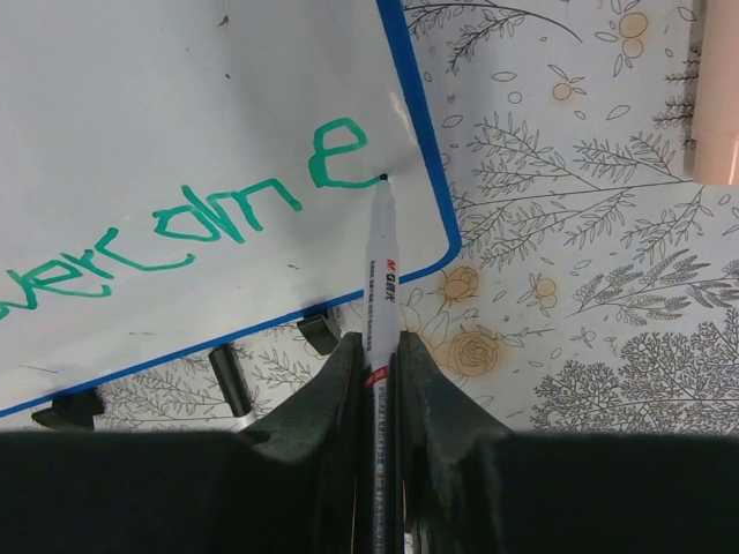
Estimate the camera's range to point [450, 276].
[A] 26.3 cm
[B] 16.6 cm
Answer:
[A]
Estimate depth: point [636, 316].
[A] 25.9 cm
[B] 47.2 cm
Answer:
[A]
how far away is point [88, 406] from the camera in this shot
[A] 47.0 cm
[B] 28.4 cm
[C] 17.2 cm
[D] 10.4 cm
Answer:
[B]
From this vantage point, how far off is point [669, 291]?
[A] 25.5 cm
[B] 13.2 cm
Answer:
[A]
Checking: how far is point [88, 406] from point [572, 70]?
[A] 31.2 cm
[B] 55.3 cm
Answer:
[A]
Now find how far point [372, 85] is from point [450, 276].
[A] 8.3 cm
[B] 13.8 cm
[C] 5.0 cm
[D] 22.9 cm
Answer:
[B]
